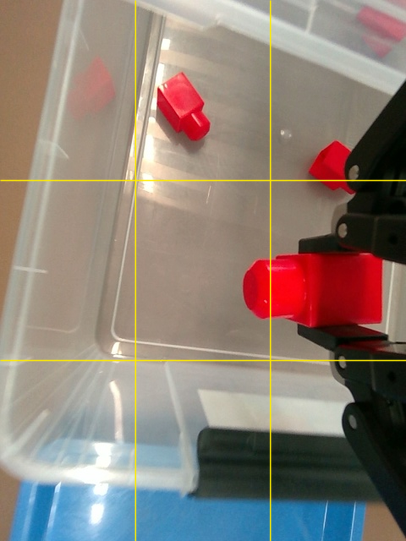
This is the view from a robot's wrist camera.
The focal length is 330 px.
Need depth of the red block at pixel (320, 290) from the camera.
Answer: 13.7 cm
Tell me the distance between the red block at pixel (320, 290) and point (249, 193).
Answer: 23.5 cm
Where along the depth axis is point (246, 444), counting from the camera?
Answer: 17.3 cm
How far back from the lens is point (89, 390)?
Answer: 23.8 cm
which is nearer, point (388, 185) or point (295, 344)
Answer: point (388, 185)
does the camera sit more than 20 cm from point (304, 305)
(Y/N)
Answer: N
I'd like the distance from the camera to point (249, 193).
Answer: 35.4 cm
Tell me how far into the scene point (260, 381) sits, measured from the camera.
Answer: 32.6 cm
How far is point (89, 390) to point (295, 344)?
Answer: 21.9 cm
